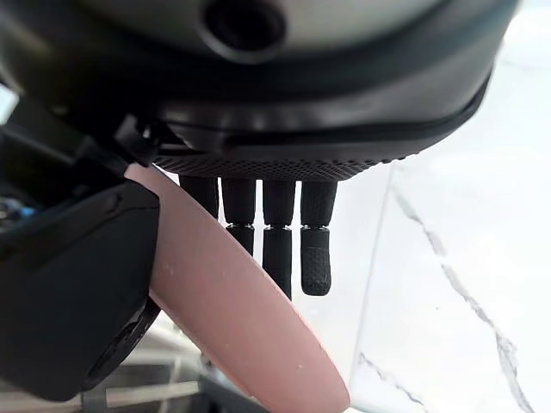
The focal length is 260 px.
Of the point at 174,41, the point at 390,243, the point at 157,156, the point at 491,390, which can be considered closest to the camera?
the point at 174,41

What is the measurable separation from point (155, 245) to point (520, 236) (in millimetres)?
429

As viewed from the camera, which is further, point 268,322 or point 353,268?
point 353,268

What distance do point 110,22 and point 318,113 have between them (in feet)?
0.126

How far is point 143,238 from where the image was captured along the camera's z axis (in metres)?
0.065

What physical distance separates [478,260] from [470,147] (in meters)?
0.161

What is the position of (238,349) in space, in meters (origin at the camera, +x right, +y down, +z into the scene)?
(-0.011, 0.041, 0.079)

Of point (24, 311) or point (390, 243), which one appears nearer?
point (24, 311)

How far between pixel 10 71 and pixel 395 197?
0.441 m

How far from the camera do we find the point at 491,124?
1.201ft

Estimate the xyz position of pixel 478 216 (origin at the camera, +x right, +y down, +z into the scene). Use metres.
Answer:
(0.278, 0.001, 0.356)

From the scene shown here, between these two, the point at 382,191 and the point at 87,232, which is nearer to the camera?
the point at 87,232

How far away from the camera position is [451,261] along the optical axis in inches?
14.00

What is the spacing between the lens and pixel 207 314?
7.7cm

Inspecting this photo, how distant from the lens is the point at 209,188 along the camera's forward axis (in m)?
0.115

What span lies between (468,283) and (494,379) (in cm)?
10.8

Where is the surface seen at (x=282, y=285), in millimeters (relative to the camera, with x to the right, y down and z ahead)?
(4, 34, 128)

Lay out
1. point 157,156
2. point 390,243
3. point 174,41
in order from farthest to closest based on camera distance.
1. point 390,243
2. point 157,156
3. point 174,41

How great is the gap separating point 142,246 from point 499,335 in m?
0.406

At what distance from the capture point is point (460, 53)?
0.152 ft

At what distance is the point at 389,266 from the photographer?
1.286 feet

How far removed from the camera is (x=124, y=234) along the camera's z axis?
0.060 m

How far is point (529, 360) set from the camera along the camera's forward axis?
0.935 feet
